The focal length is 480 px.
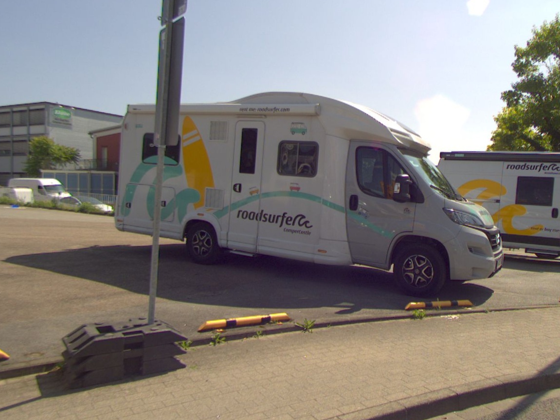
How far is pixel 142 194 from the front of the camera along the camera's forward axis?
9162 mm

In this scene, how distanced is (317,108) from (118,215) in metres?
4.57

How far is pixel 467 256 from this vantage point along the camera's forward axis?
619 cm

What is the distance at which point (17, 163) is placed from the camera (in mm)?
61807

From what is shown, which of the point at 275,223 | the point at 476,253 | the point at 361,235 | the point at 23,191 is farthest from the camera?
the point at 23,191

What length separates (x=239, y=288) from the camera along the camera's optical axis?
6689 mm

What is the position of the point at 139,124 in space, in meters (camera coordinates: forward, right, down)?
(9.19, -2.52, -1.50)

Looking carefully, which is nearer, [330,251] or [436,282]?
[436,282]

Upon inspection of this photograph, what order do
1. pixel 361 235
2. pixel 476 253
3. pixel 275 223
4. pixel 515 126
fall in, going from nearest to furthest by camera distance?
pixel 476 253 → pixel 361 235 → pixel 275 223 → pixel 515 126

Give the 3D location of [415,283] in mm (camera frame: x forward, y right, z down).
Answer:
(6476, 1873, 973)

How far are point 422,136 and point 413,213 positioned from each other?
1783 mm

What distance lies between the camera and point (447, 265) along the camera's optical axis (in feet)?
20.8

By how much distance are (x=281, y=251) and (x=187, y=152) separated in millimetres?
2473

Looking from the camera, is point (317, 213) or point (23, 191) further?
point (23, 191)

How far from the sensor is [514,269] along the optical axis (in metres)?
9.11

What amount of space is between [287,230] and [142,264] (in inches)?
98.7

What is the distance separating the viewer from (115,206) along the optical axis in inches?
372

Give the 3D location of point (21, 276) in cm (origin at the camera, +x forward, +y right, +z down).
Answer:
(686, -340, 85)

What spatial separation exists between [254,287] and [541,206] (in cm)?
772

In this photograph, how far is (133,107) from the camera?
9.13 metres

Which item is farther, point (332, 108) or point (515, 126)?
point (515, 126)

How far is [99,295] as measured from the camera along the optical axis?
6059 mm

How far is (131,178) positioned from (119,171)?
28 centimetres
